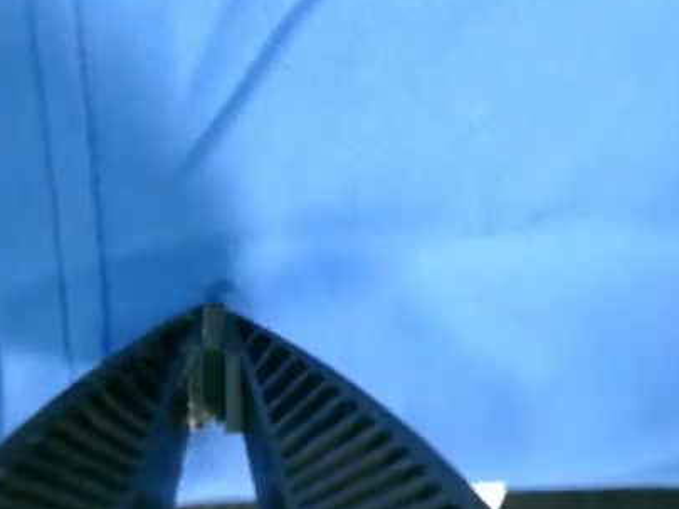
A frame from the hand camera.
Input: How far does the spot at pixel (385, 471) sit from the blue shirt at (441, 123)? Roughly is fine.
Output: approx. 6cm
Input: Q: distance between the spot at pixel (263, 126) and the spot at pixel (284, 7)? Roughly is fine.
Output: approx. 2cm
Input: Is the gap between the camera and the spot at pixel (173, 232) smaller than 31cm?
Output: yes
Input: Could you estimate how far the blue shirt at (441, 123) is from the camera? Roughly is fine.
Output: approx. 13cm
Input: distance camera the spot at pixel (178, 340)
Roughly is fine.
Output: approx. 12cm
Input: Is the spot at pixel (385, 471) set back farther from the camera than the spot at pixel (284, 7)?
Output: no
